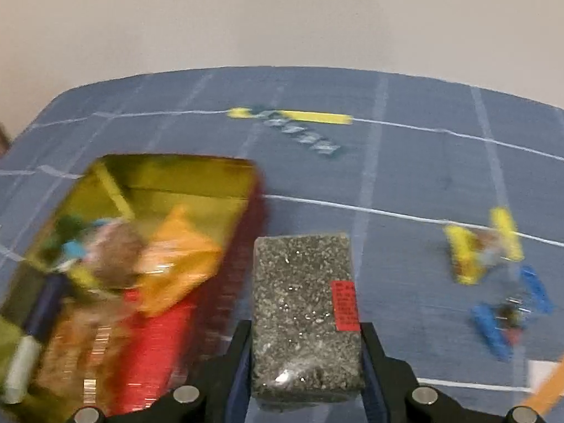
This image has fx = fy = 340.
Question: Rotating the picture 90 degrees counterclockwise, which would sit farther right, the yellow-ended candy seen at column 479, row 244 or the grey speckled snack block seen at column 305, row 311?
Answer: the grey speckled snack block

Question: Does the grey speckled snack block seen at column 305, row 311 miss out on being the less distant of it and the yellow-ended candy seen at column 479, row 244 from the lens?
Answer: no

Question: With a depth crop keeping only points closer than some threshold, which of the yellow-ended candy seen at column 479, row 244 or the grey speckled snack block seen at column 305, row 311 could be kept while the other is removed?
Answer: the grey speckled snack block

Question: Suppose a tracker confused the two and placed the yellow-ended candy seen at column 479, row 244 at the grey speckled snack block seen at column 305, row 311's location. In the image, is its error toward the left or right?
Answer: left

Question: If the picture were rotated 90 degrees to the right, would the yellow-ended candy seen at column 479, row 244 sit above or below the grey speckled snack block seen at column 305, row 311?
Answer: below

